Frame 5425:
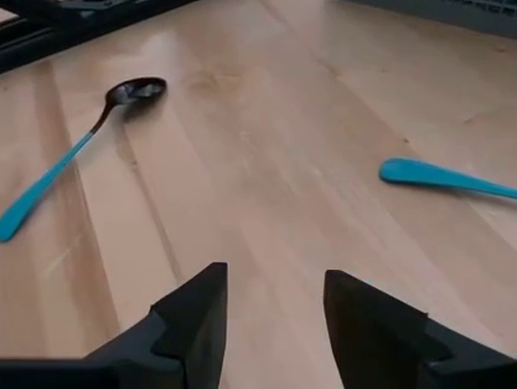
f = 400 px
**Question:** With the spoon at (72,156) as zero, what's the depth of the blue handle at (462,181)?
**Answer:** about -6.9cm

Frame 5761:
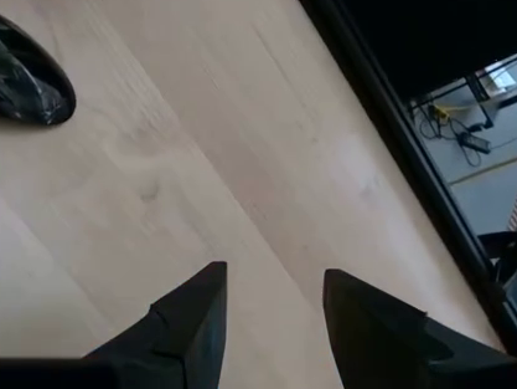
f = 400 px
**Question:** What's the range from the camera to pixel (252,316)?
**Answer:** about 21.2cm

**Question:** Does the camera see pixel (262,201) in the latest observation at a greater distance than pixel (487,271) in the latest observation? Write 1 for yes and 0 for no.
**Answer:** 0

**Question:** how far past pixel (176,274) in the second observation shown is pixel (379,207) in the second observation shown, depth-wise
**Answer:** about 11.7cm

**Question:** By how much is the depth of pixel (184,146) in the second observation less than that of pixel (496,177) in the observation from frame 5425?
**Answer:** 6.4cm

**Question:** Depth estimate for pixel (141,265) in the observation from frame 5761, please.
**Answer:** about 18.1cm

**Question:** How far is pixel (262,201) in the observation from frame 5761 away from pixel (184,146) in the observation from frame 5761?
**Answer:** about 5.7cm

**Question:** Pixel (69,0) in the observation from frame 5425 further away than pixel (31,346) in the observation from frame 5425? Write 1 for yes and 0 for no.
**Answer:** 1

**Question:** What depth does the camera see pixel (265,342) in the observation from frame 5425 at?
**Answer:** about 22.6cm

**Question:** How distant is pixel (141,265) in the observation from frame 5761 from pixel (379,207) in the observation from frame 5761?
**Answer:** about 19.4cm

